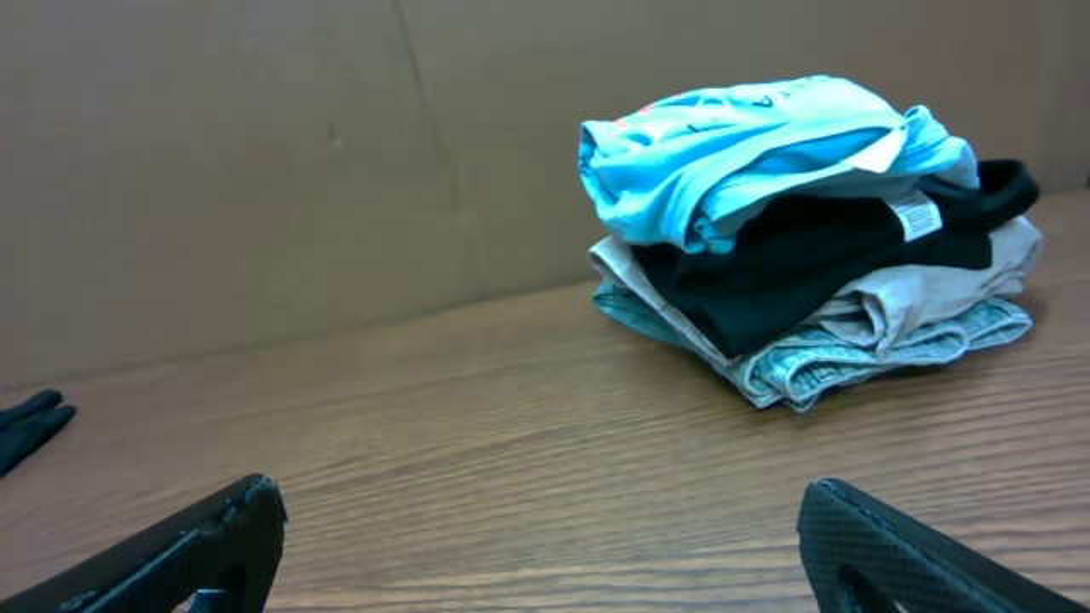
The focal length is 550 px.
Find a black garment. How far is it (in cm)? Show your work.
Location: (820, 240)
Opposite edges: (672, 306), (1033, 182)
Apparent size = √((1033 - 672)² + (306 - 182)²) = 382 px
Actual size ≈ 24.1 cm
Depth = focal length · actual size / apparent size = 550 · 24.1 / 382 = 34.7 cm
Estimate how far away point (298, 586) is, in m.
0.332
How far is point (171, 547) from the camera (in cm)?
6.7
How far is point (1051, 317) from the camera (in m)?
0.388
